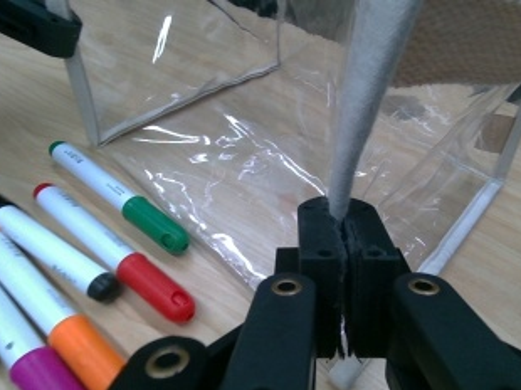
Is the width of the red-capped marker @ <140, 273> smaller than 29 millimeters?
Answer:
yep
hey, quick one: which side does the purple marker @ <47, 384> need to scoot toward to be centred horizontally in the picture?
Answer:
right
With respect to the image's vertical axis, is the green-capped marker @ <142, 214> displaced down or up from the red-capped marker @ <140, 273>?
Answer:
up
